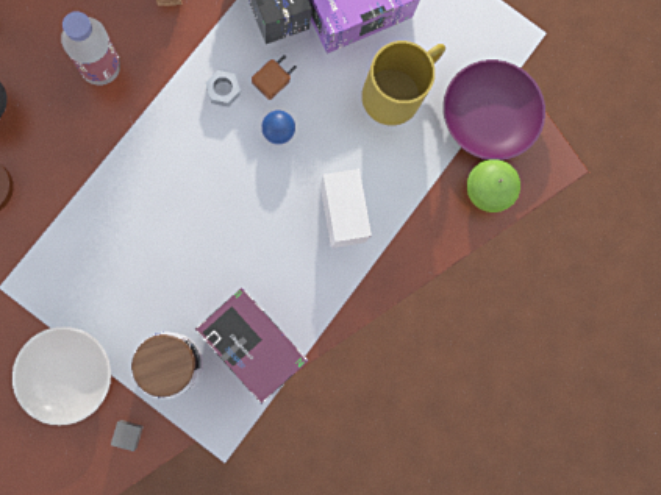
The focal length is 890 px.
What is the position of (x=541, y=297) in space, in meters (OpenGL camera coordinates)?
(0.493, -0.116, -2.095)

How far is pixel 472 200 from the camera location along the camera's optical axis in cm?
110.5

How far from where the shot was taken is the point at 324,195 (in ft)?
3.583

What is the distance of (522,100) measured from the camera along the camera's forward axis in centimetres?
114.6

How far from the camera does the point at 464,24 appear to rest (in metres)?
1.162

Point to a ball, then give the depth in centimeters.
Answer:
(278, 127), 108.6 centimeters

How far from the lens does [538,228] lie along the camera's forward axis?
211.4 cm

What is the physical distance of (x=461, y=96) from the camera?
3.750 ft

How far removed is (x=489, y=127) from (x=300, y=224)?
274mm

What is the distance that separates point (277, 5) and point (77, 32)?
0.793 feet

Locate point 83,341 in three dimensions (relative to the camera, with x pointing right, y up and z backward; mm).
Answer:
(-294, -112, -1067)

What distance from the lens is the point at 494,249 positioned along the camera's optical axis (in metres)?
2.101

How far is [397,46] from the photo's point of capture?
1055 millimetres

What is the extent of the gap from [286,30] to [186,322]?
1.265 ft
